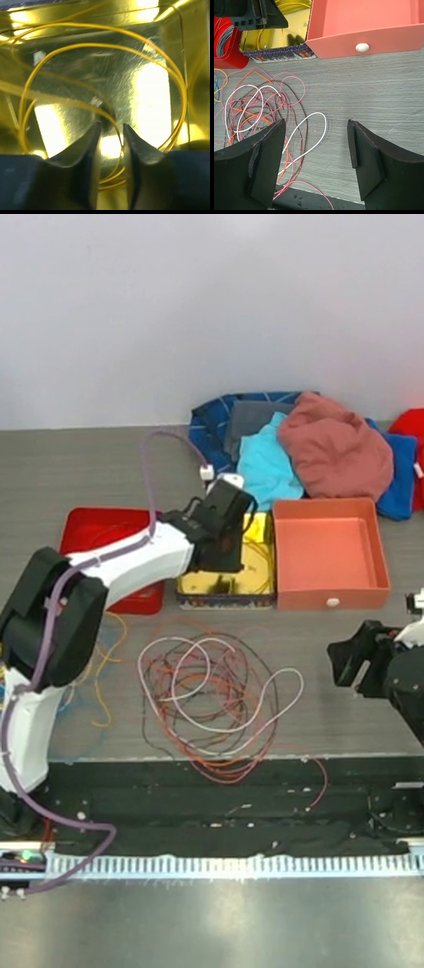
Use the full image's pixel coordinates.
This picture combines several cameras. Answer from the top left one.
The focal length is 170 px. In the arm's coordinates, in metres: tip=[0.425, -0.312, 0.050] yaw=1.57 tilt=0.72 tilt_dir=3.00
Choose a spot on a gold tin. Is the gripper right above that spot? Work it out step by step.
Gold tin: pixel (150, 52)
Spot straight below the gripper: (109, 120)
Error right in the picture ≈ 0.040 m
Error up in the picture ≈ 0.065 m
Picture right, in the arm's axes = (cos(yaw), sin(yaw)) = (cos(1.57), sin(1.57)) = (0.001, 1.000)
Picture up, in the arm's axes = (-sin(yaw), cos(yaw)) = (-1.000, 0.001)
Move = error right * picture right + error up * picture up = 0.040 * (0.001, 1.000) + 0.065 * (-1.000, 0.001) = (-0.065, 0.040) m
Target = tip + move = (0.425, -0.312) + (-0.065, 0.040) = (0.360, -0.272) m
Distance to move = sqrt((-0.065)^2 + 0.040^2) = 0.076 m
Lined up (within 0.02 m)? 0.076 >= 0.02, so no
